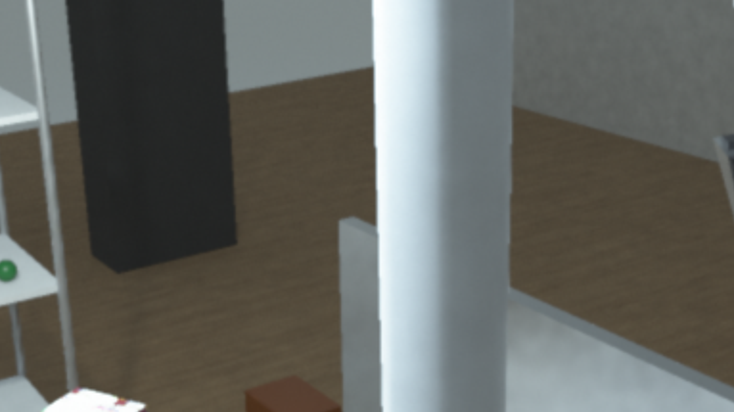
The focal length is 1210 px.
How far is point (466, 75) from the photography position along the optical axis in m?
0.70

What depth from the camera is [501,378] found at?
779mm

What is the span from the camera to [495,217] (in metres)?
0.73

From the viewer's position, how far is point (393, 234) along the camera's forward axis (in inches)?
29.25
